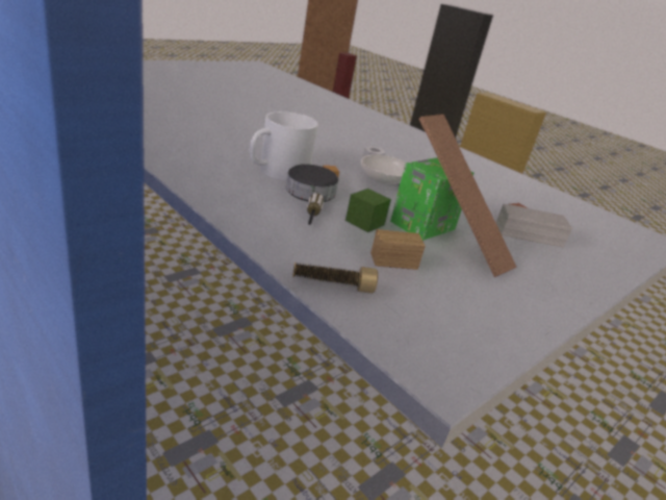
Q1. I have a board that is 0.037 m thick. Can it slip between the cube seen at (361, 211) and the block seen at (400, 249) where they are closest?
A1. Yes.

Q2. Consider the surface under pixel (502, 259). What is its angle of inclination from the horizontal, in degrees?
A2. 40°.

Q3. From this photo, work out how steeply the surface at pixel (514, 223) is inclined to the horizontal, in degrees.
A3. 90°.

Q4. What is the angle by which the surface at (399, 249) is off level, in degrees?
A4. 90°.

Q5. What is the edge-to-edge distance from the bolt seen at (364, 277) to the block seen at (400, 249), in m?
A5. 0.046 m.

